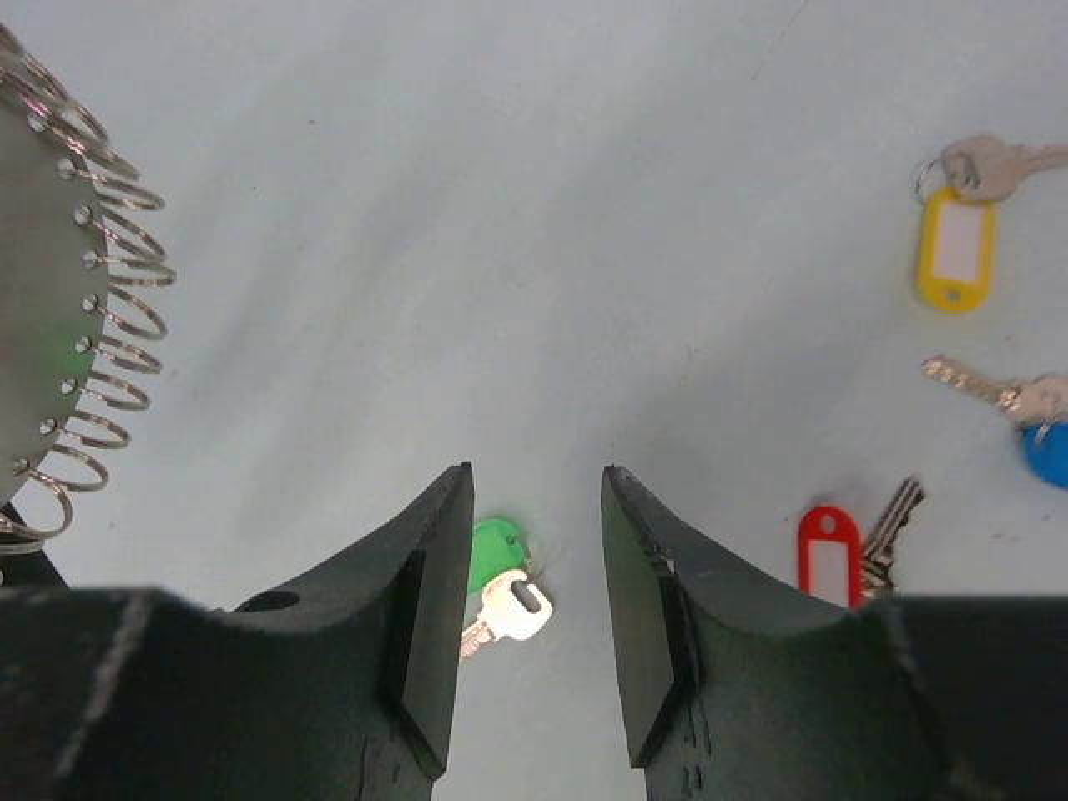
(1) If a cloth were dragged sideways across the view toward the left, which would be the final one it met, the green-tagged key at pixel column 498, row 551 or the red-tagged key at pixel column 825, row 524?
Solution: the green-tagged key
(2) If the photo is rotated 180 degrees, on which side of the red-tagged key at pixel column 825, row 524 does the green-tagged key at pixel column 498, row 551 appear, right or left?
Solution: right
